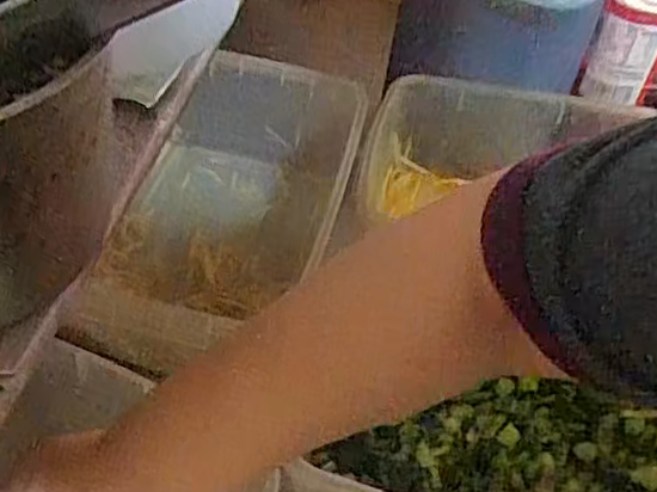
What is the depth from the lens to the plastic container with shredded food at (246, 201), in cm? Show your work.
Edge pixels: (303, 68), (183, 307)
True size across the view ≈ 25.0 cm
Apparent size = √((303 − 183)² + (307 − 68)²) = 267 px
Focal length ≈ 770 px
Distance = focal length × true size / apparent size = 770 × 25.0 / 267 = 72.1 cm
